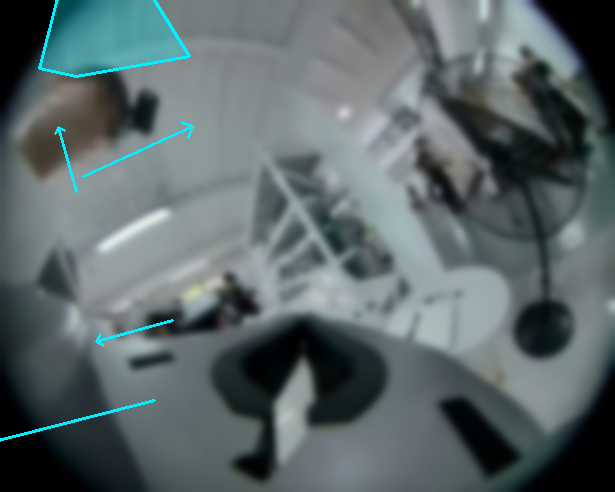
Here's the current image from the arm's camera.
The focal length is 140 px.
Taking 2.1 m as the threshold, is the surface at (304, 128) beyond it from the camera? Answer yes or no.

no

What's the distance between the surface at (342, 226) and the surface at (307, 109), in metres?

About 1.01 m, straight-line.

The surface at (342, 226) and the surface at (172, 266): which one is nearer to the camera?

The surface at (342, 226) sits closer.

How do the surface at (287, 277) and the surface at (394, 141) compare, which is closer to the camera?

Pretty sure it's the surface at (287, 277).

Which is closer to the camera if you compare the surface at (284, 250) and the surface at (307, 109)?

The surface at (307, 109) is in front.

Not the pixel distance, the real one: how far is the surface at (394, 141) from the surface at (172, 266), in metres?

I'd say 8.14 m.

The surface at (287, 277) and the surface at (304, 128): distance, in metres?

Best guess: 1.48 m.

